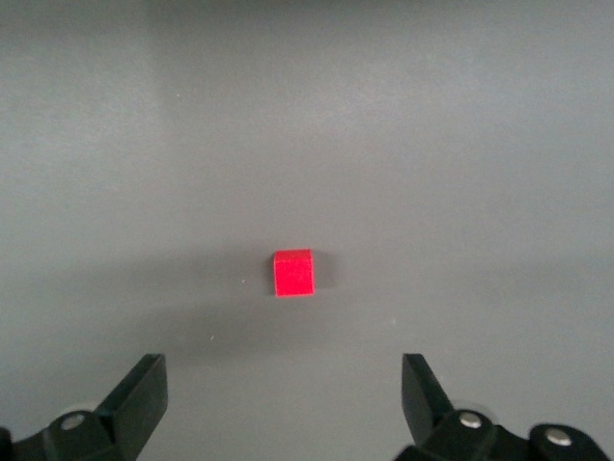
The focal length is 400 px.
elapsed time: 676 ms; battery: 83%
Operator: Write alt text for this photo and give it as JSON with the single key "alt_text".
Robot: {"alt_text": "A small red cube on a plain grey surface, with two black gripper fingers at the bottom of the view."}
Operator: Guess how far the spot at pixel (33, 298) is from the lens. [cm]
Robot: 39.5 centimeters
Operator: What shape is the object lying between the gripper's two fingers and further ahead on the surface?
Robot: It is shaped like a small cube.
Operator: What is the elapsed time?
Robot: 676 ms
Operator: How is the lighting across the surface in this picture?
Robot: The lighting is soft and somewhat uneven, with faint shadows on the grey surface.
